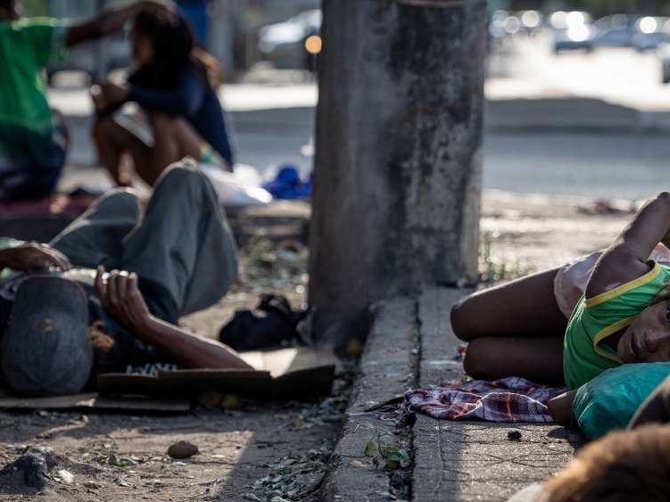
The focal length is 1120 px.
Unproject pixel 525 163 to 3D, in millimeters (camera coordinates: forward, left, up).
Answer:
(10576, -1799, 828)

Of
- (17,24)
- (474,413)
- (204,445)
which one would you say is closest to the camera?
(474,413)

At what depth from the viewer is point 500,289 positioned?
353 cm

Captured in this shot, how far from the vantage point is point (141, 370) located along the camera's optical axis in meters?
3.97

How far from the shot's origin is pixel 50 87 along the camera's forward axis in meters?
23.5

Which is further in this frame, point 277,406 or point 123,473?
point 277,406

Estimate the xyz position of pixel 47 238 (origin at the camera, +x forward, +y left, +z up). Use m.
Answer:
(6.28, 1.60, 0.07)

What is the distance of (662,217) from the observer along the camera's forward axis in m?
3.03

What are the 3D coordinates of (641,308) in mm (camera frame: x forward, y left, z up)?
(2786, -765, -145)

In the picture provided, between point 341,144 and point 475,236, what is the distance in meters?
0.70

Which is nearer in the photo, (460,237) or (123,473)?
(123,473)

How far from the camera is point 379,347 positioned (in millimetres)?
3839

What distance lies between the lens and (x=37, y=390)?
150 inches

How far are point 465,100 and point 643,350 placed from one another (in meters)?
1.96

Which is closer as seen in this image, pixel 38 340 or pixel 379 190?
pixel 38 340

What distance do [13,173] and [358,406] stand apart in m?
4.06

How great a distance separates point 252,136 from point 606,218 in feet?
21.9

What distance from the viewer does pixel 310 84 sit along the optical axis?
2435 cm

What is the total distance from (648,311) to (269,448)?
4.22 feet

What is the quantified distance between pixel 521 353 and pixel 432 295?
3.58 ft

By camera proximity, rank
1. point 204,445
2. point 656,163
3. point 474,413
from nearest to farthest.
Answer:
point 474,413 → point 204,445 → point 656,163

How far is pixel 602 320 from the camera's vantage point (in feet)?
9.34

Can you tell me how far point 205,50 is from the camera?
22.1 metres
